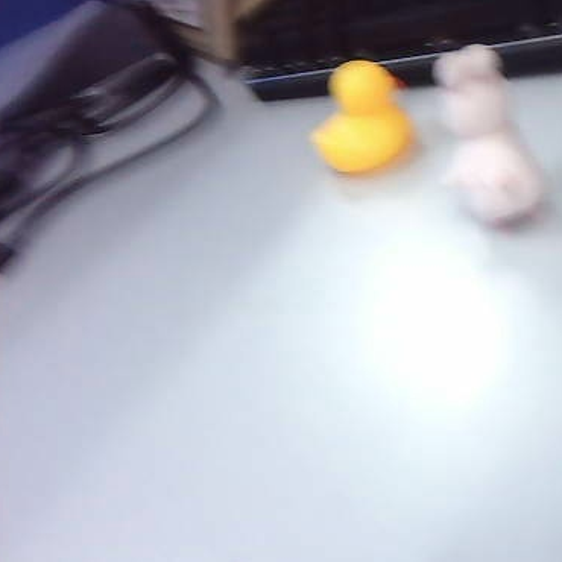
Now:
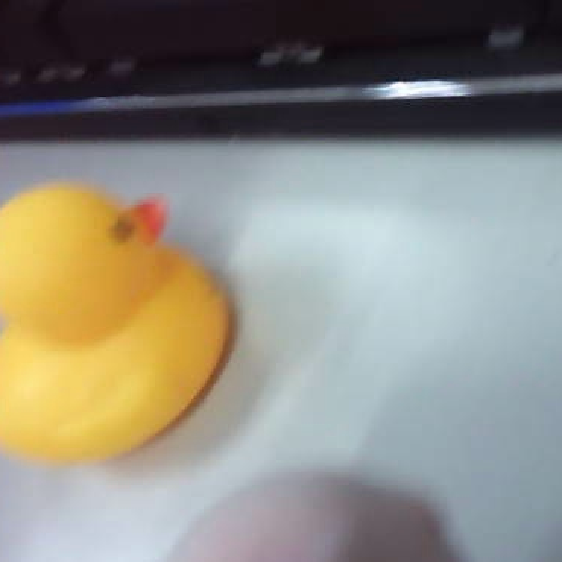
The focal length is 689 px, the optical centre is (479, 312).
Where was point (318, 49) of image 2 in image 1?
[447, 38]
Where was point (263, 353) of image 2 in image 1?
[421, 140]
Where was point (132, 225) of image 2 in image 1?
[384, 79]
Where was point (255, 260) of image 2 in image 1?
[416, 118]
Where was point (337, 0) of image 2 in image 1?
[460, 22]
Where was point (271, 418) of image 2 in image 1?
[426, 155]
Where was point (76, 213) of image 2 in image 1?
[371, 66]
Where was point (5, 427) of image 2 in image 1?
[331, 139]
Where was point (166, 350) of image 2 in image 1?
[388, 127]
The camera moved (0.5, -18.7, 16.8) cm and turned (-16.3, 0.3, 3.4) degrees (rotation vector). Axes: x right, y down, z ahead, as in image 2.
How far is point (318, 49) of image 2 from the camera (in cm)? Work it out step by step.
Same point in image 1: (447, 38)
Lens distortion: small
With the camera's turn undone = (447, 38) rotated by (16.3, -0.3, -3.4) degrees = (412, -223)
Shift in y = -223 − 49 = -272 px
Pixels from centre = -223 − 312 = -535 px
Depth = (focal length × move down − pixels from centre × move ahead) / shift = (689 × (-18.7) − (-535) × 16.8) / (-272) = (-12884.3 − (-8988)) / (-272) = -3896.3 / (-272) = 14.3 cm
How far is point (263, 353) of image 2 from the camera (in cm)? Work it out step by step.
Same point in image 1: (421, 140)
Lens distortion: small
With the camera's turn undone = (421, 140) rotated by (16.3, -0.3, -3.4) degrees = (392, -86)
Shift in y = -86 − 353 = -439 px
Pixels from centre = -86 − 312 = -398 px
Depth = (focal length × move down − pixels from centre × move ahead) / shift = (689 × (-18.7) − (-398) × 16.8) / (-439) = (-12884.3 − (-6686.4)) / (-439) = -6197.9 / (-439) = 14.1 cm
